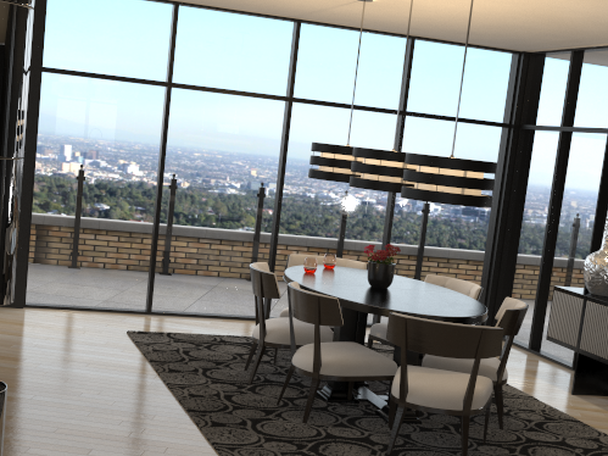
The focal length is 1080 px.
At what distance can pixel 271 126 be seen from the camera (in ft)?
32.1

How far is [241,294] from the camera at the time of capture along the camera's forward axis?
9870 mm

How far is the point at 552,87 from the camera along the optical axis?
393 inches

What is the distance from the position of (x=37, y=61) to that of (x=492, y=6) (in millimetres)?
3801

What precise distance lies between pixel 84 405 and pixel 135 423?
0.44 m

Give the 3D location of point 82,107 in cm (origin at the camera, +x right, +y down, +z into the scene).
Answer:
(-190, -102, 928)

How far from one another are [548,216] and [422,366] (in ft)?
11.2

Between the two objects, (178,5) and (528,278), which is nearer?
(178,5)

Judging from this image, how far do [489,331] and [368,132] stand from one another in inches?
179

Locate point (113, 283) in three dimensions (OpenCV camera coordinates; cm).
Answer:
(-169, 49, 952)

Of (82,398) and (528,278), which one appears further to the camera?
(528,278)

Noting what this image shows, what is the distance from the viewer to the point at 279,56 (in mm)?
9739

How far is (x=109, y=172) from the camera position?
9.41 meters

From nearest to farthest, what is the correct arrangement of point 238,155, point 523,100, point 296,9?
1. point 296,9
2. point 238,155
3. point 523,100

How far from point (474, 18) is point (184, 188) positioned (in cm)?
295

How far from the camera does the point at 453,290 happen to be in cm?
748

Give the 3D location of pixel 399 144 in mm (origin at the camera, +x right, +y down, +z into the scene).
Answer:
(884, -770, 10104)

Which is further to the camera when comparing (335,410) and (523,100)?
(523,100)

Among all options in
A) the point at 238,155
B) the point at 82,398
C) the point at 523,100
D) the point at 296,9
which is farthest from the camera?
the point at 523,100

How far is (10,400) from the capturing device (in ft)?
20.4

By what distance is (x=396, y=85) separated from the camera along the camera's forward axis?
10.1 meters

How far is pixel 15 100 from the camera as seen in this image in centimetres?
424

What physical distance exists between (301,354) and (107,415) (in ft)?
4.06
